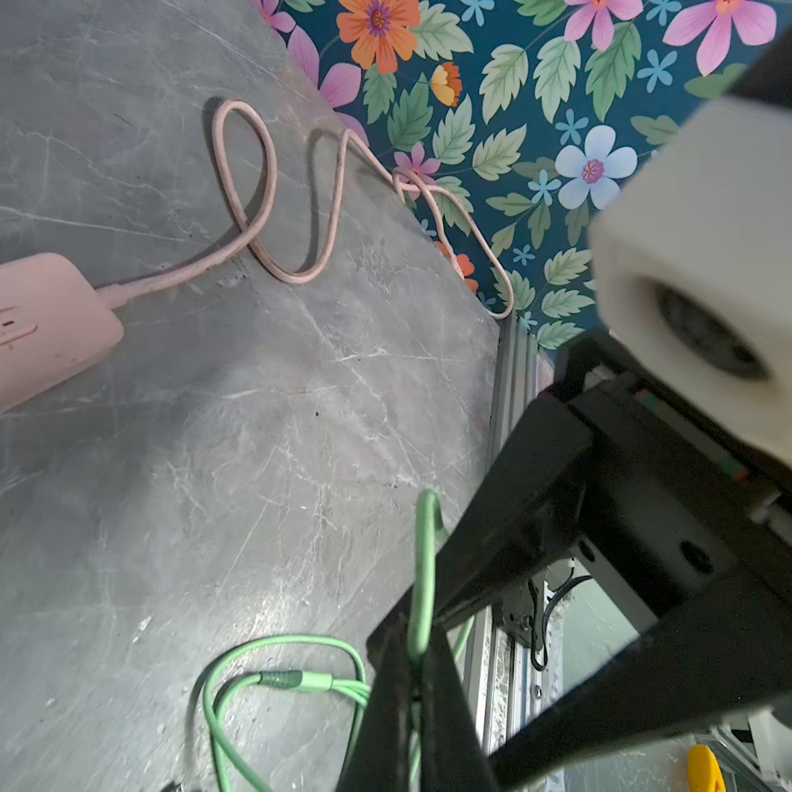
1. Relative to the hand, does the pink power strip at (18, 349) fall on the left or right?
left
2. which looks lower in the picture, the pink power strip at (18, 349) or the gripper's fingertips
the gripper's fingertips
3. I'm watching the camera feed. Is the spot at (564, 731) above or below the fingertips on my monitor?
below
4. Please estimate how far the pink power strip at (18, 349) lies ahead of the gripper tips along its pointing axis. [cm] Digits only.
9.9
